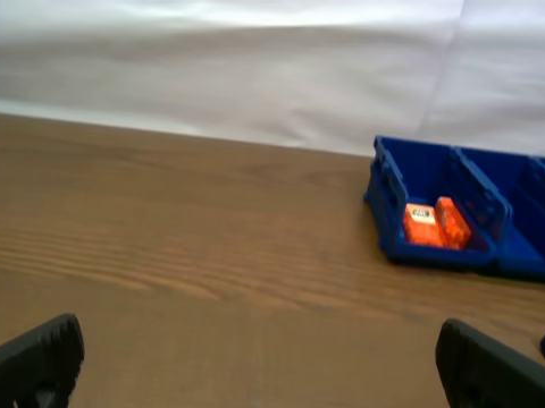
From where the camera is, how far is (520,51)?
52.4 centimetres

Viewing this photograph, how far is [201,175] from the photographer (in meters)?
0.499

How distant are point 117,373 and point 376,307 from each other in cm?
21.8

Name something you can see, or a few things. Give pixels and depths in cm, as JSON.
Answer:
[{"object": "tray", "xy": [499, 243], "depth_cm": 36.1}]

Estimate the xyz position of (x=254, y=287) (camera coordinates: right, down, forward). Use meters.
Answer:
(-0.016, 0.076, 0.336)

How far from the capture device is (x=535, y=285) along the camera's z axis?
38.7cm

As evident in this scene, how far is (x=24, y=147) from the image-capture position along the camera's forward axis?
504mm

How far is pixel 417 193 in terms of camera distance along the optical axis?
505mm

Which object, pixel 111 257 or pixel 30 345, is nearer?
pixel 30 345

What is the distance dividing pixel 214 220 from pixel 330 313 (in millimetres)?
168

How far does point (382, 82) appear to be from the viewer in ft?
1.805

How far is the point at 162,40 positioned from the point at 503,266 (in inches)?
20.35

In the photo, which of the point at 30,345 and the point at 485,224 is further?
the point at 485,224

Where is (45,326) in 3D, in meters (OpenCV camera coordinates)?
(-0.054, 0.030, 0.085)

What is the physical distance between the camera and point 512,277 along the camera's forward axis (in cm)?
39.0

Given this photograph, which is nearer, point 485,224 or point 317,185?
point 485,224

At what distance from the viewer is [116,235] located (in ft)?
1.219

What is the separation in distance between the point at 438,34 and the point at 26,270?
568 millimetres
